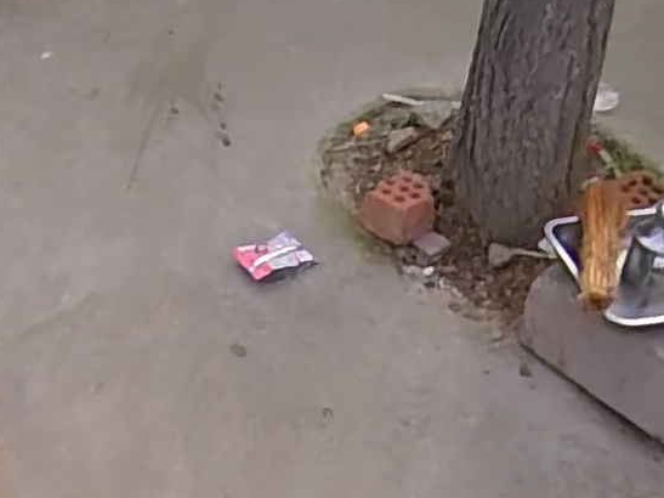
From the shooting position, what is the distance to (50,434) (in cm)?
134.3

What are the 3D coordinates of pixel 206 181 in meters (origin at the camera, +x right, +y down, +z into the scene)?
(-0.266, -0.143, 1.727)

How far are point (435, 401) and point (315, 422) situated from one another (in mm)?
201

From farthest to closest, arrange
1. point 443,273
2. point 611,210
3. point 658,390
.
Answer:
point 443,273 > point 611,210 > point 658,390

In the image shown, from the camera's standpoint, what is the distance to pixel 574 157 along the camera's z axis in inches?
63.80

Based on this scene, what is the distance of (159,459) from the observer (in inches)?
50.87

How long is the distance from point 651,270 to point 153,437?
2.717ft

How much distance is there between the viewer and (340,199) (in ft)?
5.509

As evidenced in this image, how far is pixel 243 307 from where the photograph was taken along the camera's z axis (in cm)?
146.4

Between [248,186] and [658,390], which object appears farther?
[248,186]

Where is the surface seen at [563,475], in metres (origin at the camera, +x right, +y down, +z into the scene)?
(0.354, 0.348, 1.296)

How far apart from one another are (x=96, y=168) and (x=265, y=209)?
1.566ft

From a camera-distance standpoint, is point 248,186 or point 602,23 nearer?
point 602,23

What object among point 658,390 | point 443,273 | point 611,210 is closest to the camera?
point 658,390

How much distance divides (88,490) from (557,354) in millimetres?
787

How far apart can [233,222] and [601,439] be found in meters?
0.758

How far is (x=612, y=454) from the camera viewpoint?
1.334 meters

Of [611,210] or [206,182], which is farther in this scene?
[206,182]

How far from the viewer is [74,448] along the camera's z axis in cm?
131.0

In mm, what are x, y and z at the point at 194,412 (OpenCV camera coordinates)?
(-227, 271, 1341)

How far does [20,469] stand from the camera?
127.2 cm

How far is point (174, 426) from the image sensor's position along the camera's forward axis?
4.365ft

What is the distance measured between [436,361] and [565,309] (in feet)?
0.743
